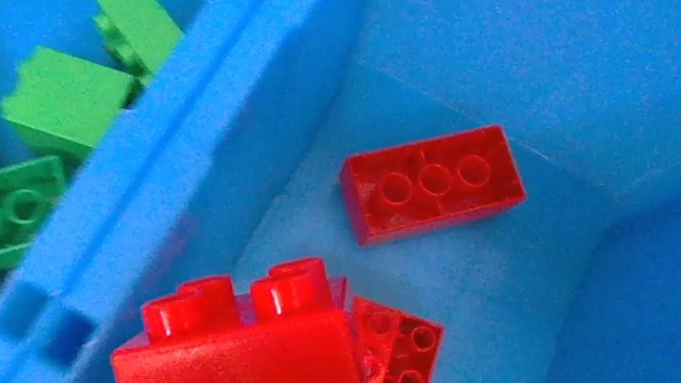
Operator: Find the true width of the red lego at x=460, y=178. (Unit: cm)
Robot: 3.4 cm.
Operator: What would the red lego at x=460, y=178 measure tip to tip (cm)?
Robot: 6.6 cm.
